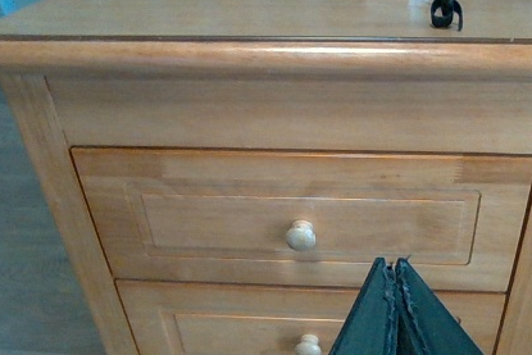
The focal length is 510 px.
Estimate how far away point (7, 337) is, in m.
0.770
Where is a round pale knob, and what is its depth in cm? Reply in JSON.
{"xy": [300, 233], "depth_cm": 43.8}
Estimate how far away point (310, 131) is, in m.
0.401
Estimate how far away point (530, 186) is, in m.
0.414
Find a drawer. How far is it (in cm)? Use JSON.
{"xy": [180, 214], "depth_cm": 45.6}
